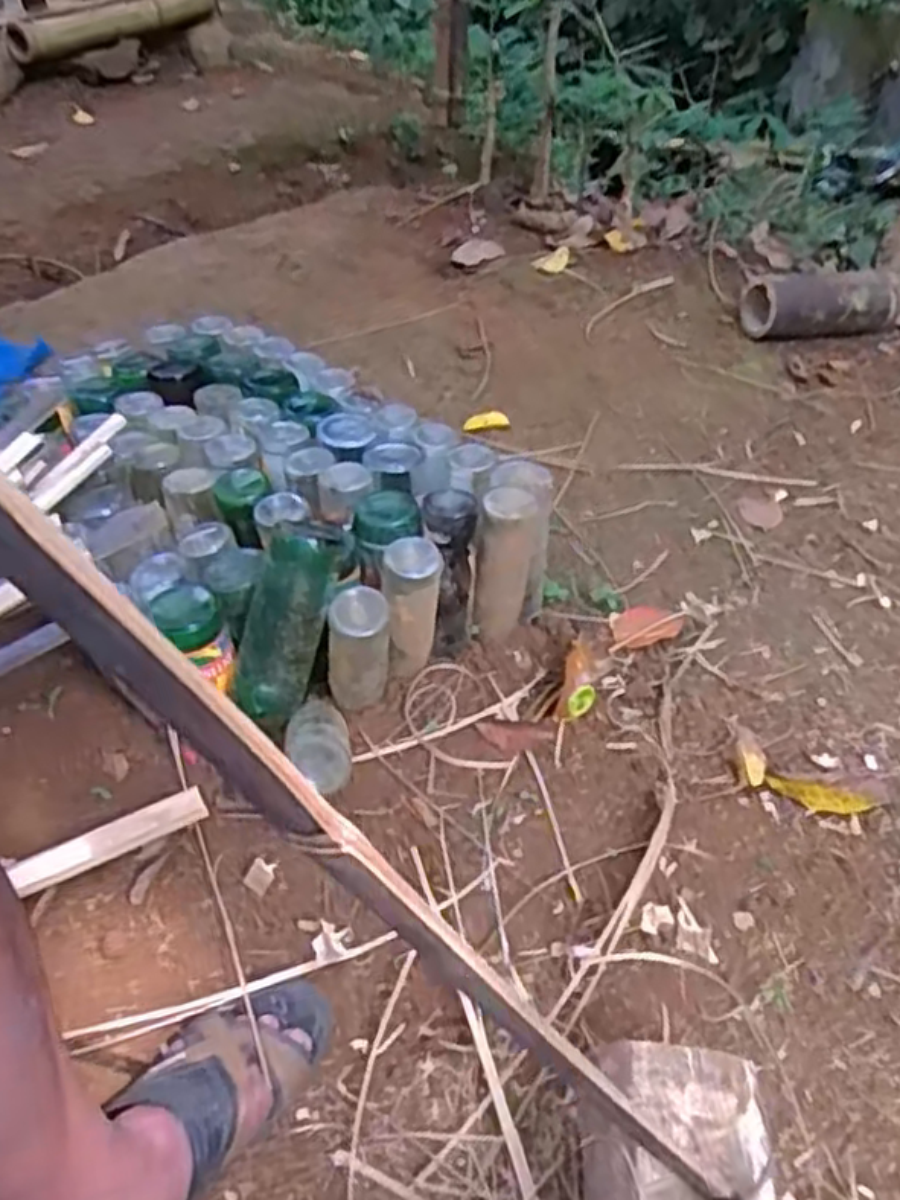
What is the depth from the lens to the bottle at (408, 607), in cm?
99.5
